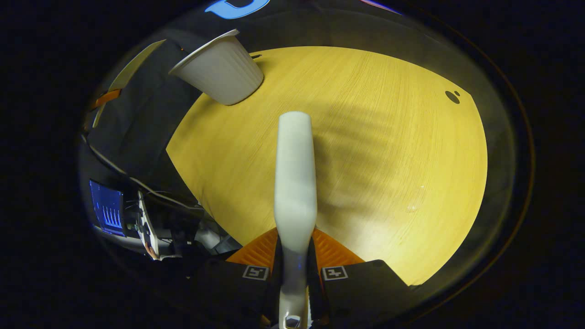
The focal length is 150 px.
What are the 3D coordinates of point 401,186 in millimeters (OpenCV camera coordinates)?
(180, 34, 191)

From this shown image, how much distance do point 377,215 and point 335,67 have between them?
0.37 m

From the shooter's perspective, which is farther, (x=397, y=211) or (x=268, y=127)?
(x=268, y=127)

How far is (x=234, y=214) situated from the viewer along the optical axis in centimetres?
28.0

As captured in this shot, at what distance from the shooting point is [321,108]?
257 millimetres

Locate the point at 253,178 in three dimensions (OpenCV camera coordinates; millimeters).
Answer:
(-77, 23, 277)

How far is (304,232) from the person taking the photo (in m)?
0.10

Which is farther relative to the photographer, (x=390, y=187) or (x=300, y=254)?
(x=390, y=187)

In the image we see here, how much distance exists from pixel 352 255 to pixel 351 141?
0.20 metres

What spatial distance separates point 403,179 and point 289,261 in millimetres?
221

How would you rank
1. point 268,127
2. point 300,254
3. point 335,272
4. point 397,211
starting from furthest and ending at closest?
point 268,127
point 397,211
point 300,254
point 335,272

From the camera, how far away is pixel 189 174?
1.158 ft

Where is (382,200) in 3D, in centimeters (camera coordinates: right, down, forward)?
(14.4, 5.9, 19.8)

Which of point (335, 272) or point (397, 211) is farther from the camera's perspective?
point (397, 211)

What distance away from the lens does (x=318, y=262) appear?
0.08m

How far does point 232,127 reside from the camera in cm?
32.2

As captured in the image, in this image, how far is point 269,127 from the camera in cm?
28.7

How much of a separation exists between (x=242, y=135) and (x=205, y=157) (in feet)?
0.44

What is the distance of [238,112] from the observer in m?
0.33

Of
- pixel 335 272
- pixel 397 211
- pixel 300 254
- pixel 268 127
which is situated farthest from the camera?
pixel 268 127

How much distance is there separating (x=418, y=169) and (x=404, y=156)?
0.132 ft

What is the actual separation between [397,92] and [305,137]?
0.28m

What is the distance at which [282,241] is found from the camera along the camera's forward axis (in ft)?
0.33
